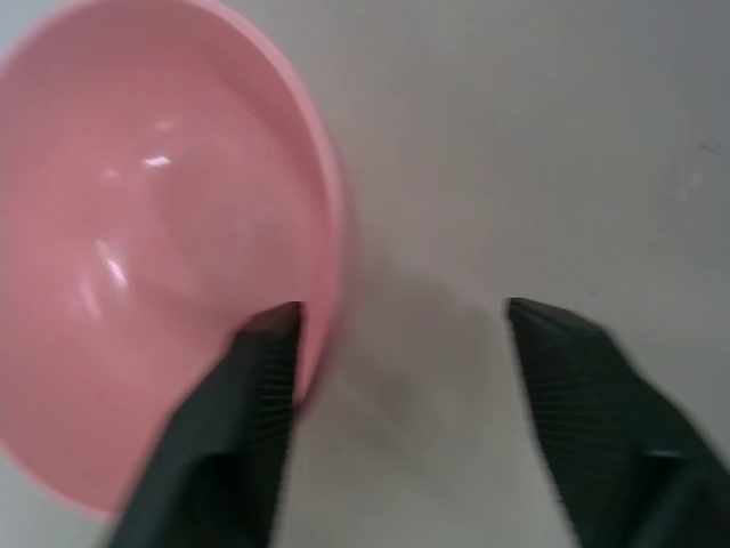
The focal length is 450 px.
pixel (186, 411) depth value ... 0.068 m
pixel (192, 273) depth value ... 0.156 m
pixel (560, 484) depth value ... 0.078 m
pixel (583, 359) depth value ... 0.072 m
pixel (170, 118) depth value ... 0.143 m
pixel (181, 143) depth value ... 0.150 m
